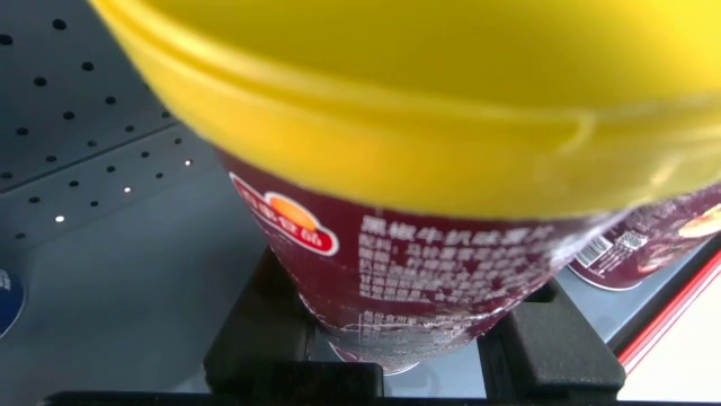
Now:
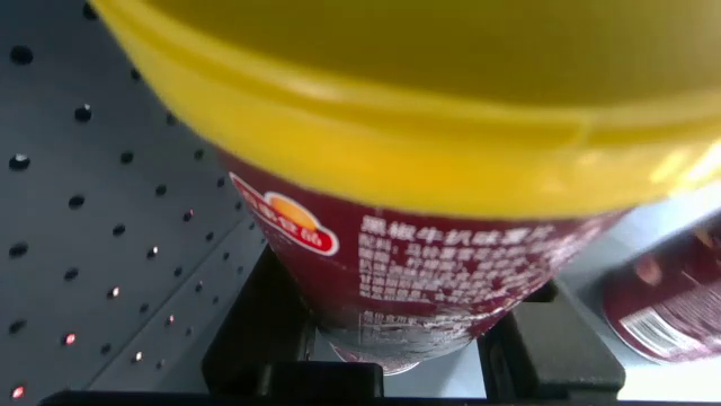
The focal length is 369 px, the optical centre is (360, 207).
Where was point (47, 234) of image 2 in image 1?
out of view
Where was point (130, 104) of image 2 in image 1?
out of view
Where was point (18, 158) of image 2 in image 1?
out of view
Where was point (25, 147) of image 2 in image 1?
out of view
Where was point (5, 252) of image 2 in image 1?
out of view
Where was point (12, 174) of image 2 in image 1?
out of view
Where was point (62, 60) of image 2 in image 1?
out of view
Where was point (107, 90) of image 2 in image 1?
out of view
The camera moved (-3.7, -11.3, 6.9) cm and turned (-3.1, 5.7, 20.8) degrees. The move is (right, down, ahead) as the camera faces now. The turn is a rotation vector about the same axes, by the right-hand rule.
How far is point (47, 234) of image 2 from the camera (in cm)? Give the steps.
In image 1: out of view, so can't triangulate
Depth: about 13.8 cm
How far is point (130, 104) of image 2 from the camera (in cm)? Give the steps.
In image 1: out of view, so can't triangulate
Depth: about 14.5 cm
